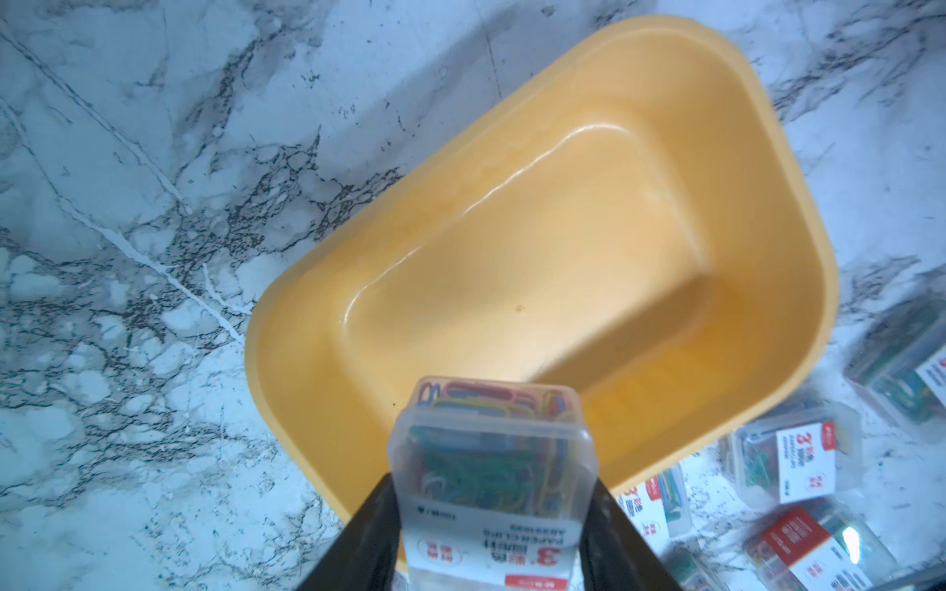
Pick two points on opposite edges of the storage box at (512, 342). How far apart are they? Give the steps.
Physical size ~ 24.4 cm
Edge pixels: (314, 487), (788, 143)
Size in pixels = sqrt((788 - 314)**2 + (487 - 143)**2) = 586 px
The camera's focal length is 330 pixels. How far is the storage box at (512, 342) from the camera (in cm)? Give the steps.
Depth = focal length * physical size / size in pixels = 330 * 24.4 / 586 = 13.7 cm
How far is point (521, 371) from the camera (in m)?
0.208
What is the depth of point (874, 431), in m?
0.218
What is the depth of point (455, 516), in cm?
7.7
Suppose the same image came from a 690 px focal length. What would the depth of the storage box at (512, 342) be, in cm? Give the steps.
Depth = focal length * physical size / size in pixels = 690 * 24.4 / 586 = 28.7 cm
